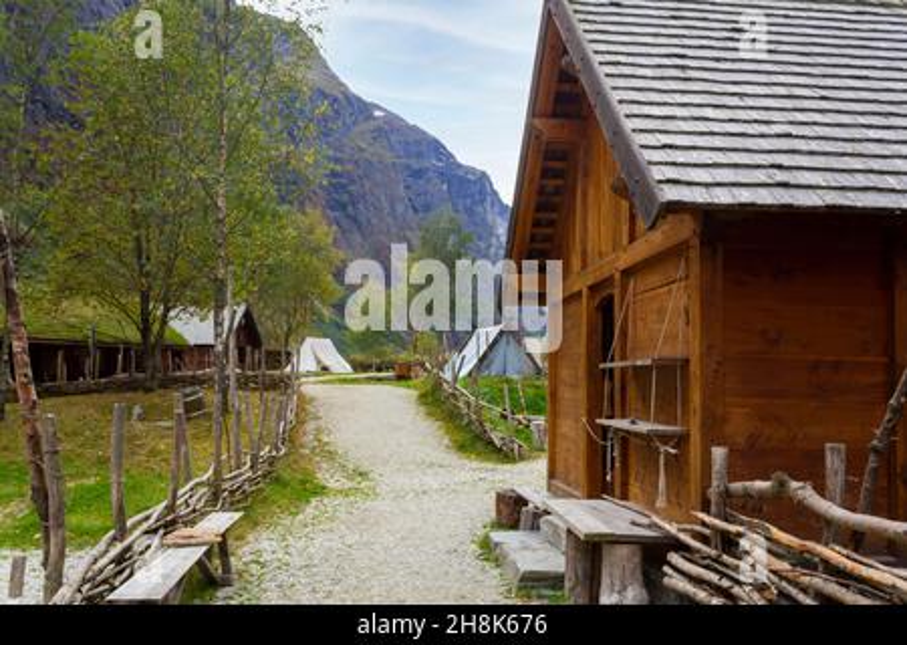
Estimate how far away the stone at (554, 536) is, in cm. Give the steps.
Endpoints: (539, 520), (565, 545)
Physical span ≈ 35.7 cm
Span in pixels = sqrt((565 - 539)^2 + (545 - 520)^2) = 36 px
Focal length ≈ 790 px
Depth = focal length * physical span / span in pixels = 790 * 35.7 / 36 = 783.4 cm
